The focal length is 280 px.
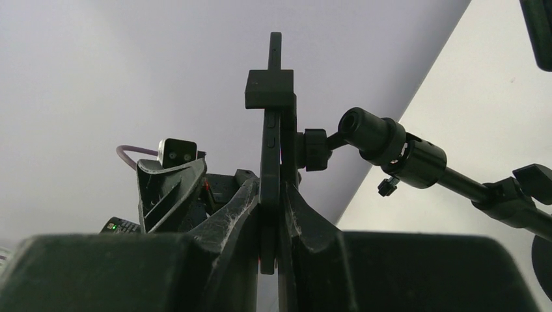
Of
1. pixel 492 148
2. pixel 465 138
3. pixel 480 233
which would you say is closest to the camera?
pixel 480 233

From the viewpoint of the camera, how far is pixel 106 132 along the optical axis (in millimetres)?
590

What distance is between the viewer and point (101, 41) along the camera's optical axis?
0.54m

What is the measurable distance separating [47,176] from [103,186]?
0.389ft

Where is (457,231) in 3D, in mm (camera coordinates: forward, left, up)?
(354, -234, -98)

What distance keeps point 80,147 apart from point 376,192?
0.62 meters

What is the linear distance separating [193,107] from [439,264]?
1.974 feet

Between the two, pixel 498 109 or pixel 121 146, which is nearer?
pixel 498 109

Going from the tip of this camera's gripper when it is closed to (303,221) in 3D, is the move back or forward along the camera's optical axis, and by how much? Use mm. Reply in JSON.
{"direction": "back", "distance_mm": 59}

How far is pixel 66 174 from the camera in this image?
0.61 meters

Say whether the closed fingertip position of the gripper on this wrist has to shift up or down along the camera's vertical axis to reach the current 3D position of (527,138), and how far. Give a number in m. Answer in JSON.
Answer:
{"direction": "up", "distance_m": 0.037}

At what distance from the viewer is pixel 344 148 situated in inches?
25.48

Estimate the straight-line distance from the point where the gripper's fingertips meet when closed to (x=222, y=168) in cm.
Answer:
49.8

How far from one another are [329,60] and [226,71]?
217 mm

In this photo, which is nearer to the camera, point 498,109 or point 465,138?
point 498,109

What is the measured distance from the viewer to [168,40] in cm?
55.3

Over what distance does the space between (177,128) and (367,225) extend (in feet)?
1.43

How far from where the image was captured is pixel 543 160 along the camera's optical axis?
29.6cm

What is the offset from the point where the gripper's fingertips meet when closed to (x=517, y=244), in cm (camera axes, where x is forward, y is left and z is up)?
(13.6, -25.3, -7.4)

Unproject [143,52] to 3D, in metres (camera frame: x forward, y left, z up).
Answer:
(0.555, 0.259, 0.203)

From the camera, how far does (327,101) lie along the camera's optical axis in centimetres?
61.3

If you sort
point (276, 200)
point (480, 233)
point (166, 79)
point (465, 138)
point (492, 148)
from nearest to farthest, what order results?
point (276, 200), point (480, 233), point (492, 148), point (465, 138), point (166, 79)

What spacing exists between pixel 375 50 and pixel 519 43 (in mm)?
252

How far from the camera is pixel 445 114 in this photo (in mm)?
460

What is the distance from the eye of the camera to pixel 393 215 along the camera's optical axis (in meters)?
0.48

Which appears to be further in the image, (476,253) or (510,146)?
(510,146)

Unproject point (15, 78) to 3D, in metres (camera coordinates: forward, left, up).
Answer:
(0.548, 0.510, 0.151)
